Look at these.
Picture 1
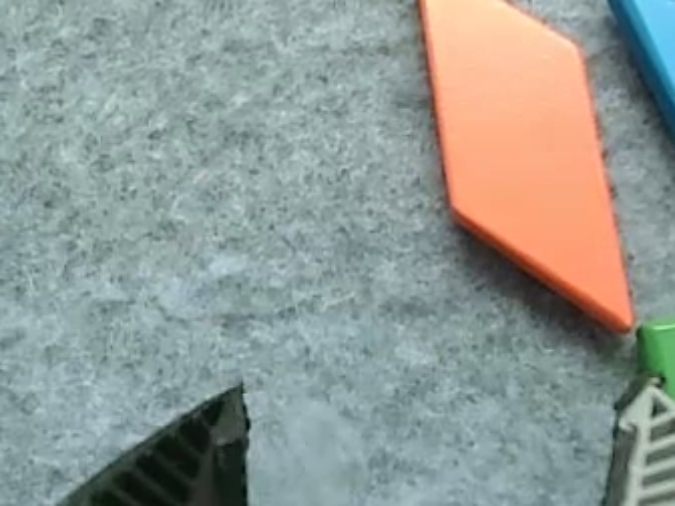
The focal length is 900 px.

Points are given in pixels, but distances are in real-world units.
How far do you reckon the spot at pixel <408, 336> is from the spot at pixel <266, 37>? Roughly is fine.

roughly 6 centimetres

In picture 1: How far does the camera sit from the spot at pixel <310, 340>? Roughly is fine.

Looks like 16 centimetres.

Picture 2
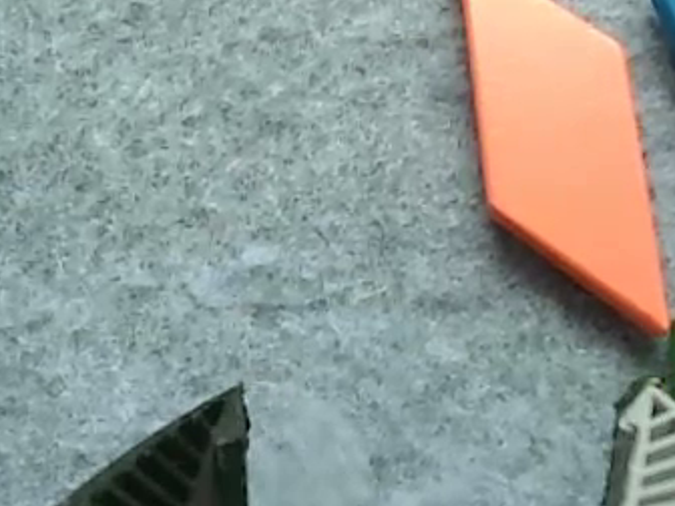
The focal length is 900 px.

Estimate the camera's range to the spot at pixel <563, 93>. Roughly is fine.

Looks like 15 centimetres.

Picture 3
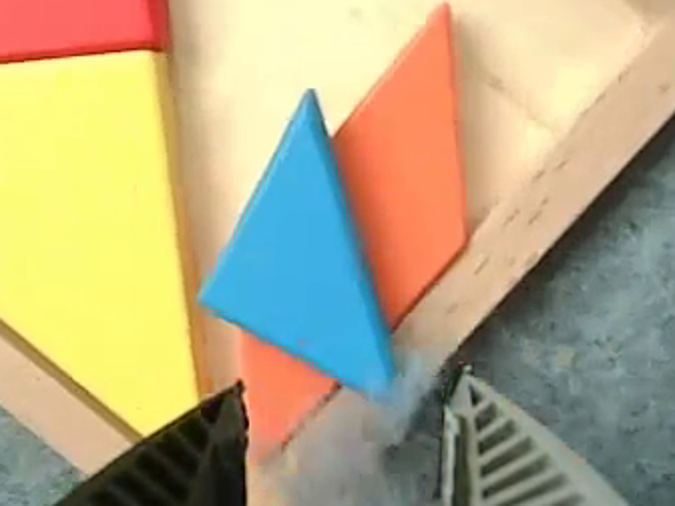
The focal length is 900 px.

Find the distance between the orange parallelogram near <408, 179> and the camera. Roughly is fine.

13 centimetres from the camera.

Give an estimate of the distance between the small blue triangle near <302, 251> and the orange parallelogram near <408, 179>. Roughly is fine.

It comes to 2 centimetres.

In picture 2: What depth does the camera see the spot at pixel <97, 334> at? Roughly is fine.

16 centimetres.

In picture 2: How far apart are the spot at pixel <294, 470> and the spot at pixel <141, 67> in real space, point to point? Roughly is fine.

Somewhere around 8 centimetres.

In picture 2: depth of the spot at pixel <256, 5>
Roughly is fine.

About 17 centimetres.

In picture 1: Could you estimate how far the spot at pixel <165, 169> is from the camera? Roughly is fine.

Maybe 17 centimetres.

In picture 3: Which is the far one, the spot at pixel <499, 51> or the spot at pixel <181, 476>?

My answer is the spot at pixel <499, 51>.

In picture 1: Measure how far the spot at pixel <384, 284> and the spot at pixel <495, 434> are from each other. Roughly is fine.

The distance is about 3 centimetres.

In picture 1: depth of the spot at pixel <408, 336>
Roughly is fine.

That's 16 centimetres.

